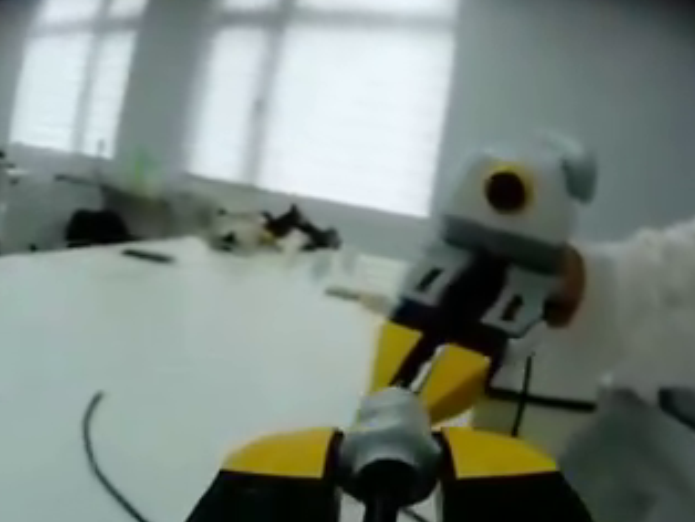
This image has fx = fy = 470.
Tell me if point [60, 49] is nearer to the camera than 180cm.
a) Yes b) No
b) No
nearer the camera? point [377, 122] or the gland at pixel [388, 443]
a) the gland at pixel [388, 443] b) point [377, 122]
a) the gland at pixel [388, 443]
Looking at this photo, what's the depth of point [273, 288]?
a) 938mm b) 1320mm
b) 1320mm
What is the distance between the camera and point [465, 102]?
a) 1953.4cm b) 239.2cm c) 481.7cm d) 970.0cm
b) 239.2cm
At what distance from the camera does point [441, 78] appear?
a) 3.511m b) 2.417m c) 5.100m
b) 2.417m
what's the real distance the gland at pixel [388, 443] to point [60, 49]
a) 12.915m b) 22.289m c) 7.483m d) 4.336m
d) 4.336m
